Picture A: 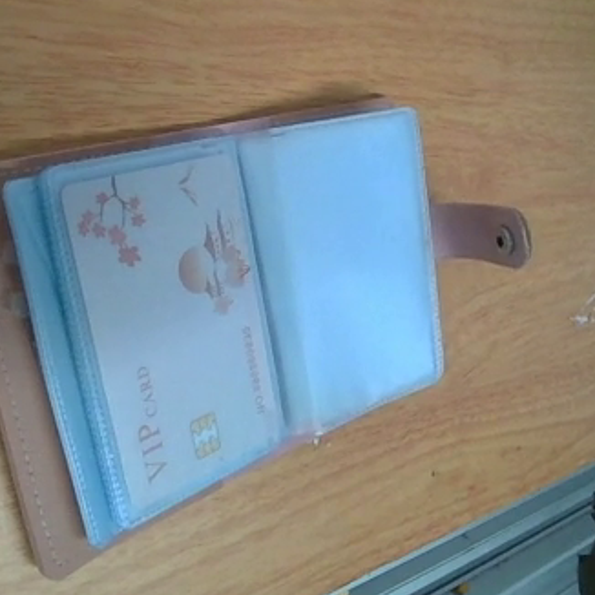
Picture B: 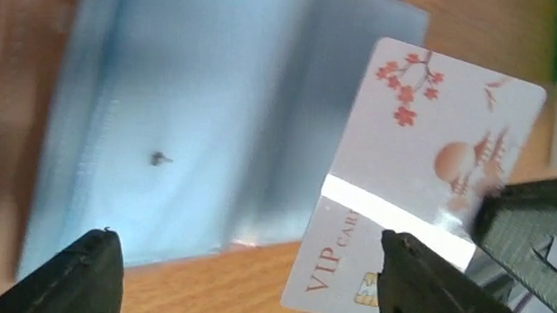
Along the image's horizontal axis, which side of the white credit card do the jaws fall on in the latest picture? left
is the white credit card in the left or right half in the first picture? left
